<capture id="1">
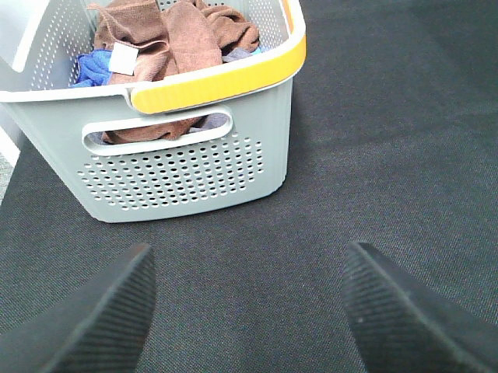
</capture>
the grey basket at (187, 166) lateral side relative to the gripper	Left.
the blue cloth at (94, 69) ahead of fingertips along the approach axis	15.5 inches.
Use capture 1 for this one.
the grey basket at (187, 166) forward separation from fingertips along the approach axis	9.3 inches.
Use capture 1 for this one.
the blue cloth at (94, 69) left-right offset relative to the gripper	7.3 inches left.
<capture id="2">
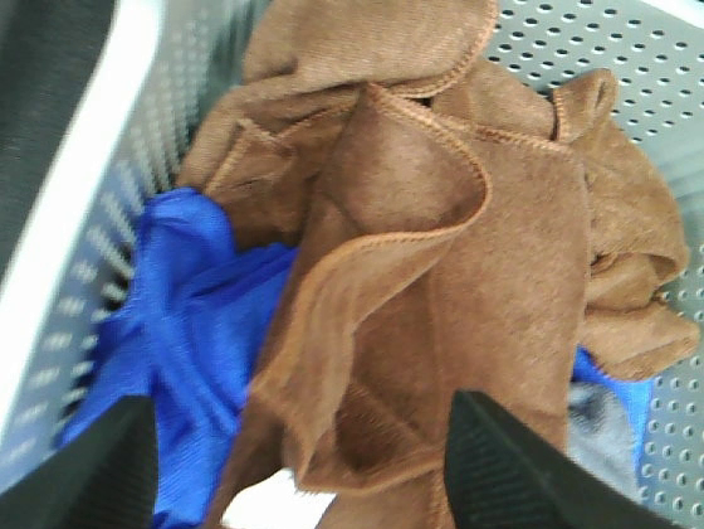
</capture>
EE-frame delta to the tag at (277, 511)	0.2 inches left, 2.6 inches down and 2.1 inches forward.
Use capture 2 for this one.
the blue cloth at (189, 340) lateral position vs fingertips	1.5 inches left.
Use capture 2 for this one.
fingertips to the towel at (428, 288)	5.8 inches.
